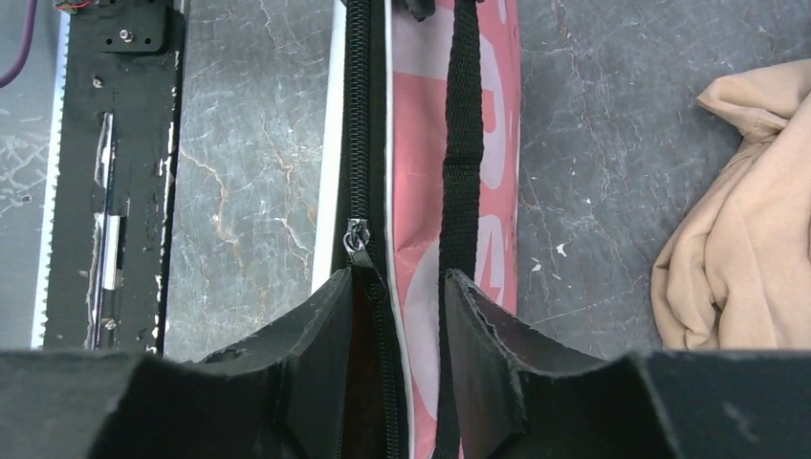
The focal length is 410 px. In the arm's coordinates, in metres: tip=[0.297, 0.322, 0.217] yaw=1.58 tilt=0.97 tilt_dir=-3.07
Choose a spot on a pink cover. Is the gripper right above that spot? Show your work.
Pink cover: at (421, 38)
Going straight down, the gripper lands at: (399, 277)
Gap right in the image ≈ 0.009 m
Gap up in the image ≈ 0.084 m
Image right, in the arm's axes = (cos(yaw), sin(yaw)) = (cos(1.58), sin(1.58)) = (-0.009, 1.000)
Image up, in the arm's axes = (-sin(yaw), cos(yaw)) = (-1.000, -0.009)
Move = gap right * image right + gap up * image up = 0.009 * (-0.009, 1.000) + 0.084 * (-1.000, -0.009) = (-0.084, 0.008) m
Target = tip + move = (0.297, 0.322) + (-0.084, 0.008) = (0.213, 0.330) m
Distance to move = sqrt((-0.084)^2 + 0.008^2) = 0.084 m
Lined up (within 0.02 m)? 0.084 >= 0.02, so no
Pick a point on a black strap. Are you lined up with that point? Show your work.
Black strap: at (463, 102)
Going straight down, the gripper lands at: (399, 277)
Gap right in the image ≈ 0.024 m
Gap up in the image ≈ 0.063 m
Image right, in the arm's axes = (cos(yaw), sin(yaw)) = (cos(1.58), sin(1.58)) = (-0.009, 1.000)
Image up, in the arm's axes = (-sin(yaw), cos(yaw)) = (-1.000, -0.009)
Move = gap right * image right + gap up * image up = 0.024 * (-0.009, 1.000) + 0.063 * (-1.000, -0.009) = (-0.063, 0.023) m
Target = tip + move = (0.297, 0.322) + (-0.063, 0.023) = (0.234, 0.345) m
Distance to move = sqrt((-0.063)^2 + 0.023^2) = 0.067 m
Lined up (within 0.02 m)? 0.067 >= 0.02, so no
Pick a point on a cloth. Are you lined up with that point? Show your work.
Cloth: at (731, 279)
Going straight down, the gripper lands at: (399, 277)
Gap right in the image ≈ 0.220 m
Gap up in the image ≈ -0.006 m
Image right, in the arm's axes = (cos(yaw), sin(yaw)) = (cos(1.58), sin(1.58)) = (-0.009, 1.000)
Image up, in the arm's axes = (-sin(yaw), cos(yaw)) = (-1.000, -0.009)
Move = gap right * image right + gap up * image up = 0.220 * (-0.009, 1.000) + (-0.006) * (-1.000, -0.009) = (0.004, 0.220) m
Target = tip + move = (0.297, 0.322) + (0.004, 0.220) = (0.301, 0.542) m
Distance to move = sqrt(0.004^2 + 0.220^2) = 0.220 m
Lined up (within 0.02 m)? 0.220 >= 0.02, so no
